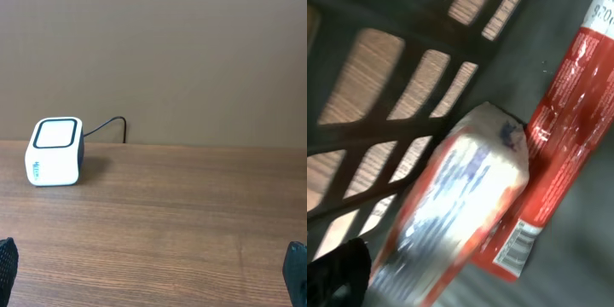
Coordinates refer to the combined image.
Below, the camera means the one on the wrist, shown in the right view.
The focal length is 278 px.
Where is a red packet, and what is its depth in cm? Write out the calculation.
Position in the image: (589, 111)
Endpoints: (538, 104), (598, 142)
Span in pixels = √((598 − 538)² + (142 − 104)²) = 71 px
Physical span ≈ 2.9 cm
Depth = focal length × physical span ÷ span in pixels = 278 × 2.9 ÷ 71 = 11.4 cm
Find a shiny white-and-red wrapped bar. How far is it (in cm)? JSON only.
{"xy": [457, 205], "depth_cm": 8.9}
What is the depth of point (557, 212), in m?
0.133
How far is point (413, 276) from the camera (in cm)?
9.9
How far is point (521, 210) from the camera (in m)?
0.123
